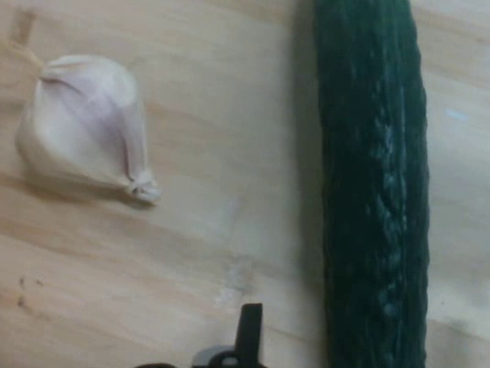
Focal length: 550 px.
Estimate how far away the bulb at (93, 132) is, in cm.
20.2
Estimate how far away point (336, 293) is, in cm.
20.1
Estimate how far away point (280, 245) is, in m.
0.227
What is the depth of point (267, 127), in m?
0.230
